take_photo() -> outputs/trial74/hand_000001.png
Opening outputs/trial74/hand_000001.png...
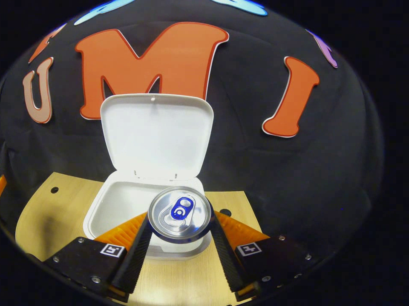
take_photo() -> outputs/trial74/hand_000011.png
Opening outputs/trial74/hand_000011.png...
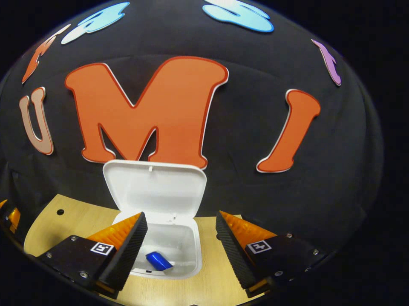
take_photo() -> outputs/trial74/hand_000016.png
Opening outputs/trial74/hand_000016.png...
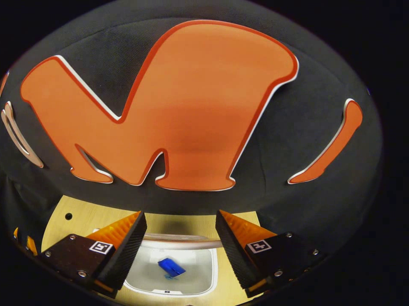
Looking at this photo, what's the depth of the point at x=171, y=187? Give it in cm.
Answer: approx. 24.1 cm
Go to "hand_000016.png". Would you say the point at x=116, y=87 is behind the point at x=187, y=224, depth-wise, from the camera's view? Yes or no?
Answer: no
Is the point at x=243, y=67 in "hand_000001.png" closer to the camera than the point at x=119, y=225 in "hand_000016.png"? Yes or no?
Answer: no
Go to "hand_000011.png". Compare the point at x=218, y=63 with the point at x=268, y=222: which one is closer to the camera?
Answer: the point at x=218, y=63
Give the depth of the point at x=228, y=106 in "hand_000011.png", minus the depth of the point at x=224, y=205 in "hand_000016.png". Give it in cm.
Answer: -12.3 cm
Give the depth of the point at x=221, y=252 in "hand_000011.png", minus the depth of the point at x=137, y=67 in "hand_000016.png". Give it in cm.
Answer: 32.3 cm
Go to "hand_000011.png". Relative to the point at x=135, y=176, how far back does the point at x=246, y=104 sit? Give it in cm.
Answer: approx. 4.7 cm
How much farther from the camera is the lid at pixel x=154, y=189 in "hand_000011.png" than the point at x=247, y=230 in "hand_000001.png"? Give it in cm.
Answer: 13.3 cm
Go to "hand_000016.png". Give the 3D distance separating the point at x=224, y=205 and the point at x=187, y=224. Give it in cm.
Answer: approx. 23.0 cm
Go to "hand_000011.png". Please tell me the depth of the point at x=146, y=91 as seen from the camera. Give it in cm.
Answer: approx. 21.2 cm
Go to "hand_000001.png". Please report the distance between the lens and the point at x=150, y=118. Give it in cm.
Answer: approx. 19.7 cm
